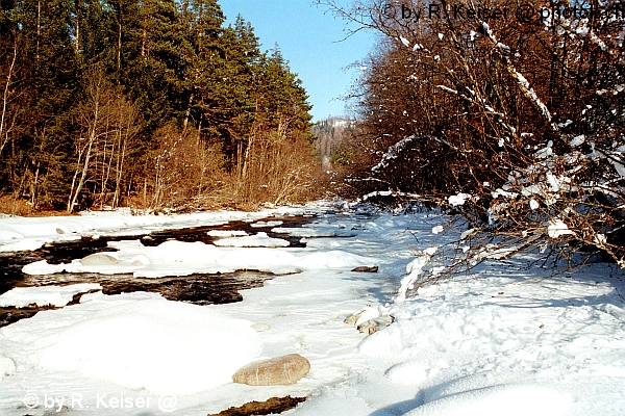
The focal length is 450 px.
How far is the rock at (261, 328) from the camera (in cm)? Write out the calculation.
Opposite edges: (251, 327), (270, 326)
True size ≈ 23.8 cm
Size in pixels = √((270 - 251)² + (327 - 326)²) = 19 px
Distance = focal length · true size / size in pixels = 450 · 23.8 / 19 = 563.7 cm
